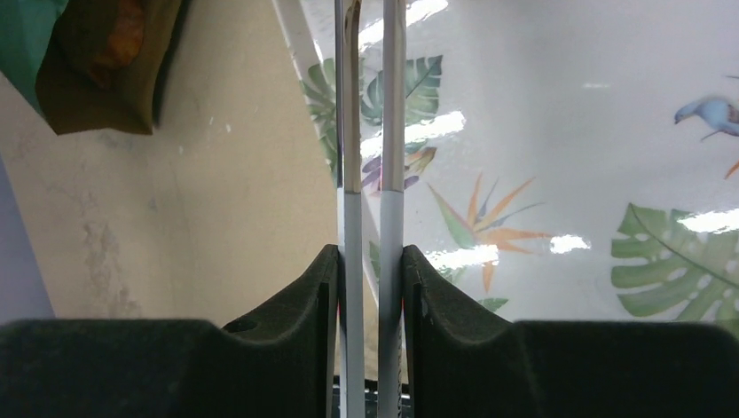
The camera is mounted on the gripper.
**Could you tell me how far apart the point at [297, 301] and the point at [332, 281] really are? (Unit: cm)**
Close to 2.1 centimetres.

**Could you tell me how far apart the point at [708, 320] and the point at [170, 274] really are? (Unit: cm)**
Close to 46.1 centimetres.

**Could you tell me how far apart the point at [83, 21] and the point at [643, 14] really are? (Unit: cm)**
Close to 42.6 centimetres.

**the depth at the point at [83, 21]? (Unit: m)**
I'd estimate 0.343 metres.

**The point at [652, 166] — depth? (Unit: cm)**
Roughly 19.0 centimetres from the viewpoint.

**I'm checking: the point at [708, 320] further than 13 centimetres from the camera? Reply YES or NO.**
YES

